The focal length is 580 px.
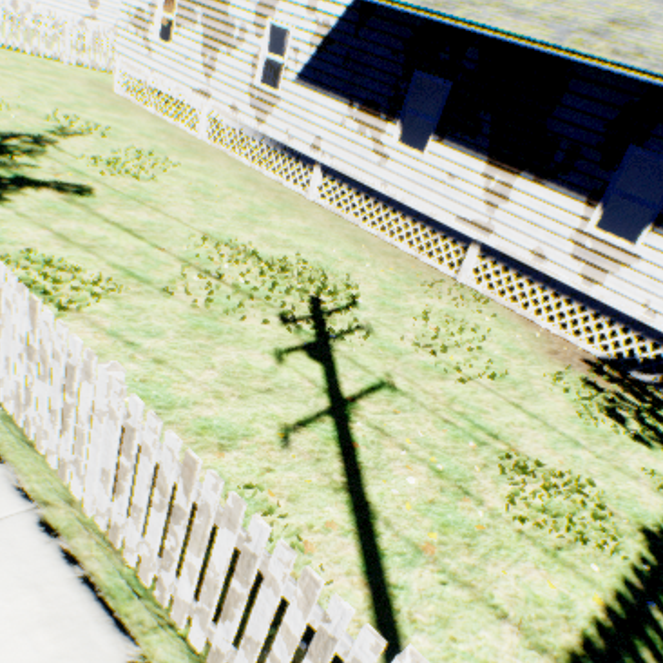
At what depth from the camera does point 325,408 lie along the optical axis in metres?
6.59

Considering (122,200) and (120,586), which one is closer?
(120,586)

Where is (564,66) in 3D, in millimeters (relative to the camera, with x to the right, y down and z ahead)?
(4298, -4773, 11577)

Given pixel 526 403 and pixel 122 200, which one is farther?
pixel 122 200

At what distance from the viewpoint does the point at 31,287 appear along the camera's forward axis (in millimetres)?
7031

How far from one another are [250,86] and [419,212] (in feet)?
21.5

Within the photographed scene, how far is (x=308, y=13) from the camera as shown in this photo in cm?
1546

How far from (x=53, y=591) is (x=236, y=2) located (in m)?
17.1

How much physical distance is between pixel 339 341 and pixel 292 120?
959 cm

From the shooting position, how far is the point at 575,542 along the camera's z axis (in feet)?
18.6

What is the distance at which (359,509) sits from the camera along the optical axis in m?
5.13

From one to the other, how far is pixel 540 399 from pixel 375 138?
26.9 feet

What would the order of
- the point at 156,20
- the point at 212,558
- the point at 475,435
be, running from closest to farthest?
the point at 212,558, the point at 475,435, the point at 156,20

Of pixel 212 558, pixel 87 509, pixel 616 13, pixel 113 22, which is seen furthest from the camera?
pixel 113 22

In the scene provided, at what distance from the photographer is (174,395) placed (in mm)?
5902

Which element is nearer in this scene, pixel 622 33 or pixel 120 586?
pixel 120 586

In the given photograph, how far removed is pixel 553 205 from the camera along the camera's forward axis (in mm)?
11860

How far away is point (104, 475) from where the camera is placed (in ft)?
12.6

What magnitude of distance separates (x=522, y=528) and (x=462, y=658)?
1989mm

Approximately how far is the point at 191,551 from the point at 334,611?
1110mm

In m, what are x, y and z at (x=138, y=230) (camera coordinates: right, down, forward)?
(-3.21, -1.58, 9.95)

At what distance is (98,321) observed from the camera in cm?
681

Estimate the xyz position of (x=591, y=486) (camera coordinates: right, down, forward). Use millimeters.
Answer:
(3148, 1909, 6830)
